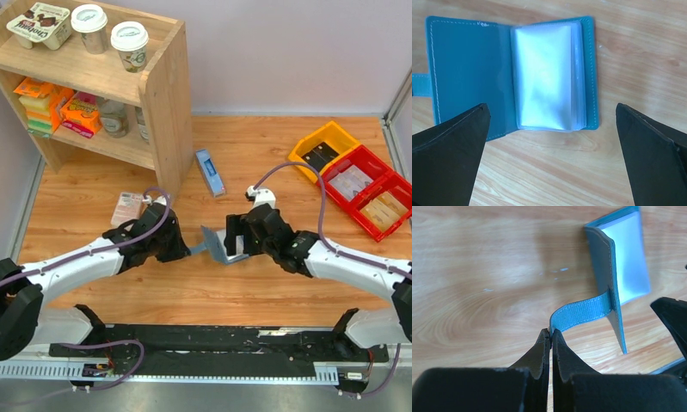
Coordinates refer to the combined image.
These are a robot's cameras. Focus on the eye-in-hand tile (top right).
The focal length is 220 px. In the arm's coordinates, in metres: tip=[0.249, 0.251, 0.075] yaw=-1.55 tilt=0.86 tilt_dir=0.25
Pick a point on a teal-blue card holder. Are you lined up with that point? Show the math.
Teal-blue card holder: at (467, 73)
Going straight down, the gripper lands at: (558, 102)
Gap right in the picture: about -0.064 m
Gap up in the picture: about 0.026 m
Picture right, in the arm's axes = (cos(yaw), sin(yaw)) = (cos(-1.55), sin(-1.55)) = (0.021, -1.000)
Picture up, in the arm's axes = (-sin(yaw), cos(yaw)) = (1.000, 0.021)
Move = gap right * picture right + gap up * picture up = -0.064 * (0.021, -1.000) + 0.026 * (1.000, 0.021) = (0.025, 0.065) m
New position = tip + move = (0.249, 0.251) + (0.025, 0.065) = (0.274, 0.316) m
Distance to move = sqrt(0.025^2 + 0.065^2) = 0.070 m
Lined up (within 0.02 m)? 0.070 >= 0.02, so no
